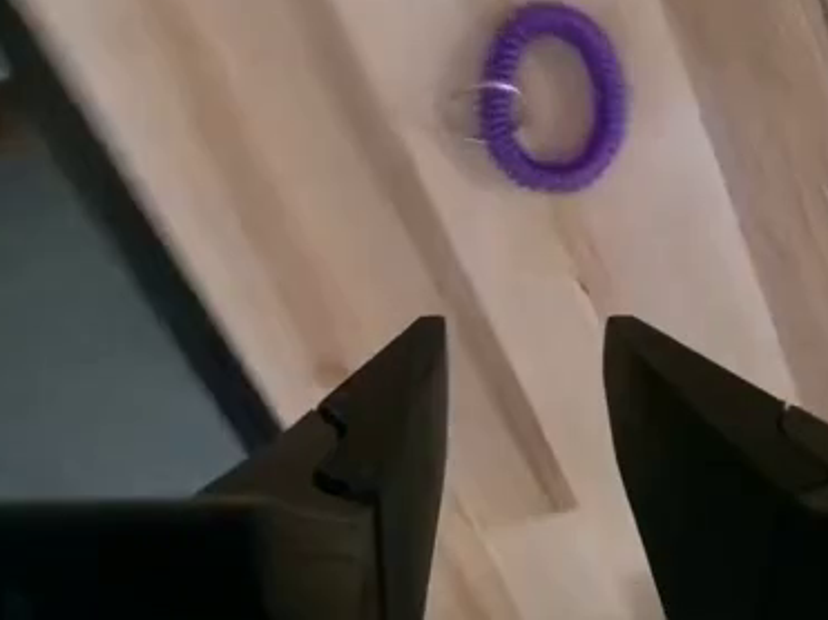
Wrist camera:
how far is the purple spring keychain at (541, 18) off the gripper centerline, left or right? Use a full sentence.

To line the gripper up with the purple spring keychain, it needs to move 1.1 centimeters to the right.

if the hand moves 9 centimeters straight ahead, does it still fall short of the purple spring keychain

yes

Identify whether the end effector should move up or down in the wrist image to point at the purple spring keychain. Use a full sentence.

Aiming the end effector at the purple spring keychain requires, in the camera image, a move up.

